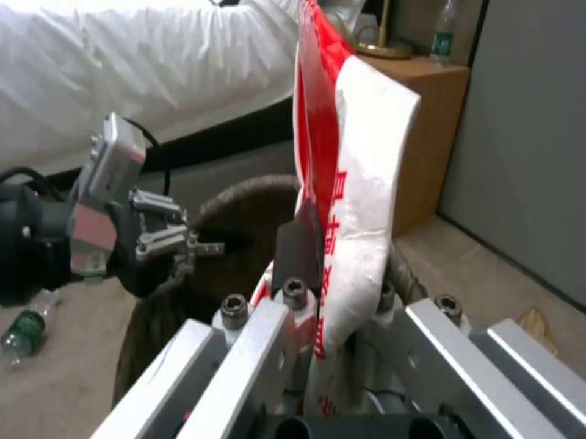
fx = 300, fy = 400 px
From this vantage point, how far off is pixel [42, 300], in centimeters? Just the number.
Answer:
78.3
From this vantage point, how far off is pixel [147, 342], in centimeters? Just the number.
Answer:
33.7
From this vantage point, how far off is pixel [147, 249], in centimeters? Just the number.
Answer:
31.3
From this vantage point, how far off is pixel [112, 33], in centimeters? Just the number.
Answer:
75.5
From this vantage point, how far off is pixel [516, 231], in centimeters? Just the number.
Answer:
102.8
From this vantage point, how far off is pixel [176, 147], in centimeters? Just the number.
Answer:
96.2
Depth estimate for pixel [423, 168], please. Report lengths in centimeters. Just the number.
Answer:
107.9
